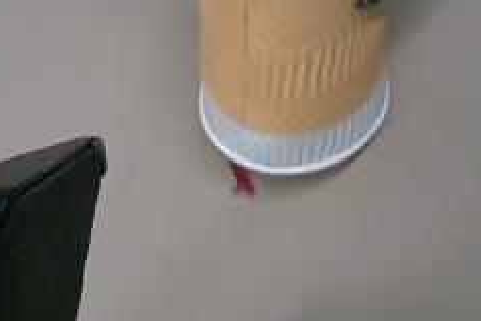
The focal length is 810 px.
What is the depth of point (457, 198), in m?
0.278
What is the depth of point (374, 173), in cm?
28.4
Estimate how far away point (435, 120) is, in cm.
29.5
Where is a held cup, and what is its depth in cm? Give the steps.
Position in the image: (289, 15)
Endpoints: (197, 13), (374, 9)
Span in pixels = sqrt((374 - 197)**2 + (13 - 9)**2) = 177 px
Physical span ~ 5.5 cm
Depth = focal length * physical span / span in pixels = 810 * 5.5 / 177 = 25.2 cm
